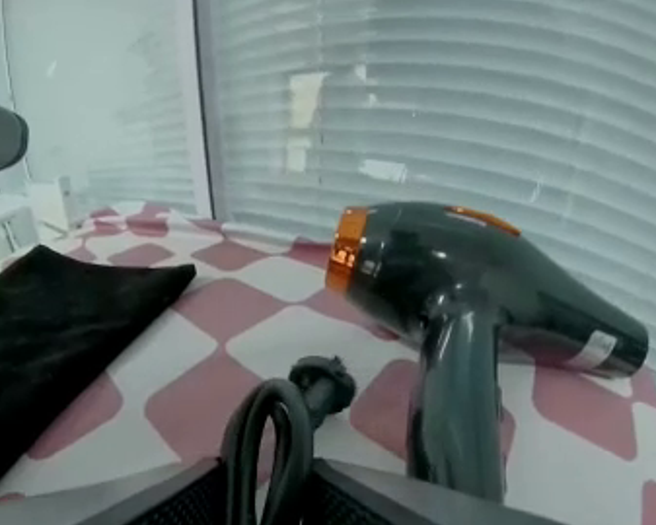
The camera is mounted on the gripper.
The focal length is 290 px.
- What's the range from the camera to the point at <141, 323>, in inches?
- 7.3 inches.
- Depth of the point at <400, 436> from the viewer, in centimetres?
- 12.9 centimetres.
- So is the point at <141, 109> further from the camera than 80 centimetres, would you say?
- No.
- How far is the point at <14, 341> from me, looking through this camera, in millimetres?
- 137 millimetres.
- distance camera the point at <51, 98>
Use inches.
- 21.6 inches.
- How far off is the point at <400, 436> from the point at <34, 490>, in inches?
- 7.1 inches.
